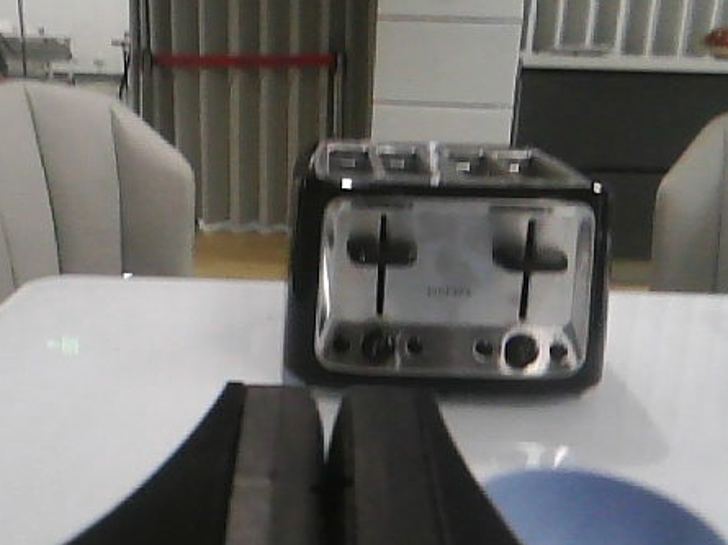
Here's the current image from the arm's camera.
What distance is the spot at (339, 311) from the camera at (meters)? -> 0.647m
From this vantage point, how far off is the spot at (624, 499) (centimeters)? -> 45.2cm
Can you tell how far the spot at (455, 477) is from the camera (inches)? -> 3.7in
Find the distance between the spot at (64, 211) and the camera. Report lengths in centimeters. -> 152.7cm
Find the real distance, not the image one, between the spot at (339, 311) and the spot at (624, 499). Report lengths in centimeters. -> 27.0cm
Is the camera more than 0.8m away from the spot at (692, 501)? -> no
